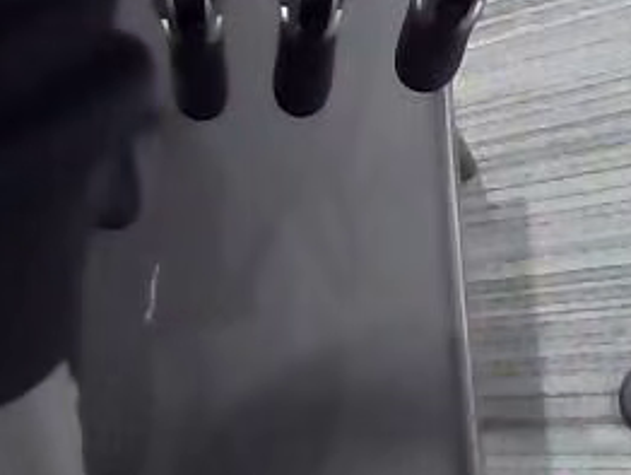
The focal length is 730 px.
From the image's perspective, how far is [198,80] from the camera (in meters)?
0.164

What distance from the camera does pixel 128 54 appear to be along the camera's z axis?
5.9 centimetres

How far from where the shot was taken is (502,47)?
71.6 centimetres

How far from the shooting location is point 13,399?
0.219 feet

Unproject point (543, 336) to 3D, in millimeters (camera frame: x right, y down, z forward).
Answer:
(186, 83, 628)

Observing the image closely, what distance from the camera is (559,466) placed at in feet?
1.961

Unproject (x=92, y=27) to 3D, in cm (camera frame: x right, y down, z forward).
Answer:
(-1.7, -1.6, 5.4)

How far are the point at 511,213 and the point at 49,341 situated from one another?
24.82 inches

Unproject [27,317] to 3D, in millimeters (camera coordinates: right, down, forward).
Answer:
(-27, 7, 65)

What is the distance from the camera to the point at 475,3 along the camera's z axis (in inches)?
5.64

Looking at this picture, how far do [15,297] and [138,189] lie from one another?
110 mm

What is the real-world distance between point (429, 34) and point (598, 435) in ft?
1.703

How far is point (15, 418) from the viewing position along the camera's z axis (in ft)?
0.222

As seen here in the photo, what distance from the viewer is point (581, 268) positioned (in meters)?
0.629

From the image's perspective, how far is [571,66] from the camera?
679mm
